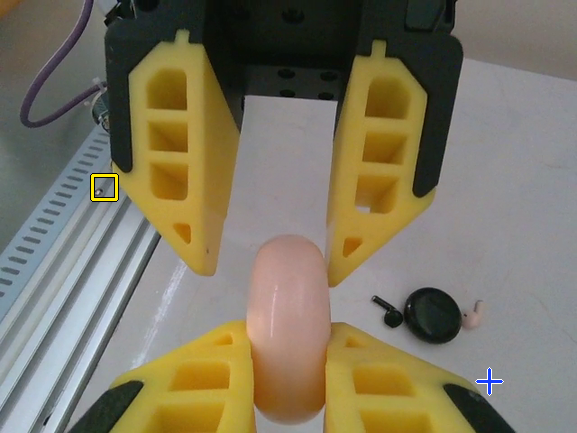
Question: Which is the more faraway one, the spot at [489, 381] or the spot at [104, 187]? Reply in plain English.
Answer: As for the spot at [489, 381] and the spot at [104, 187], the farther away is the spot at [104, 187].

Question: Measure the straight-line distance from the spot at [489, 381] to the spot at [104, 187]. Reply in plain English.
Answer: The real-world distance between the spot at [489, 381] and the spot at [104, 187] is approximately 0.413 m.

